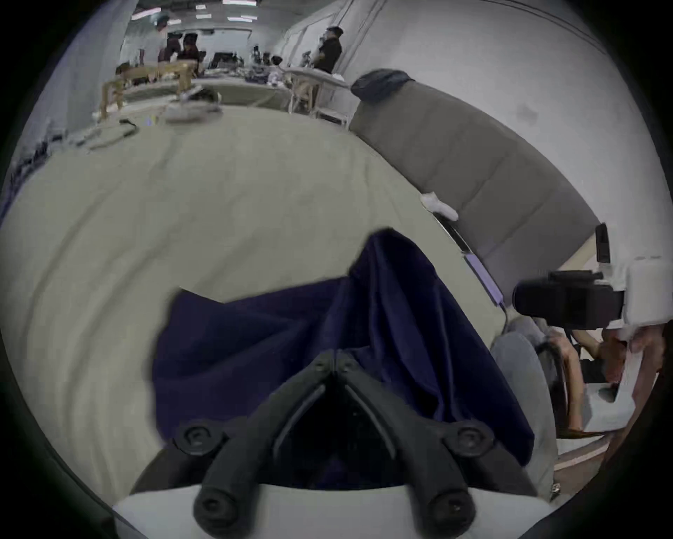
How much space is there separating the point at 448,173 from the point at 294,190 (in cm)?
51.5

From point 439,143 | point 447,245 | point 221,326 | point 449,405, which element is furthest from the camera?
point 439,143

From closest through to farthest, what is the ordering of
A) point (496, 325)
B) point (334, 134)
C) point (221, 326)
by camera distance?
1. point (221, 326)
2. point (496, 325)
3. point (334, 134)

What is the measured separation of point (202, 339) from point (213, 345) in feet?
0.04

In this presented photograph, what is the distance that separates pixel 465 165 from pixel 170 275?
2.391 feet

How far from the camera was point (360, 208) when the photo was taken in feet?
1.22

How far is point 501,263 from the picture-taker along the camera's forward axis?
44.0 cm

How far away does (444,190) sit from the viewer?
562 millimetres

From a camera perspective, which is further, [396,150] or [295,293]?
[396,150]

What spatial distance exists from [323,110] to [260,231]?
1585 millimetres

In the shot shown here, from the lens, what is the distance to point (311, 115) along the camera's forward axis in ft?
4.08

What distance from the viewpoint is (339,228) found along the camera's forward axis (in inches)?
12.09

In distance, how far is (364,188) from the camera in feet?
1.43

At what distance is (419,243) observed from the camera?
390mm

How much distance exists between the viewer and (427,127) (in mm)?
548

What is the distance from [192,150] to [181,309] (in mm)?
355

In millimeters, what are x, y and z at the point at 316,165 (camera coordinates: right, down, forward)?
(-46, -242, 419)

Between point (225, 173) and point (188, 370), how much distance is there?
305 mm

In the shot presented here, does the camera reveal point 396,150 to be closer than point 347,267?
No

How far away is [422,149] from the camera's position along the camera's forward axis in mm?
592

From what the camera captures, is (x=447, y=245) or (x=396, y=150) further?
(x=396, y=150)

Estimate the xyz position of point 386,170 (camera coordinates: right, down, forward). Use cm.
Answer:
(16.5, -33.1, 59.9)

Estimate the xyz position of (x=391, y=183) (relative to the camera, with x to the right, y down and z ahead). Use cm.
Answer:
(16.1, -25.5, 54.0)
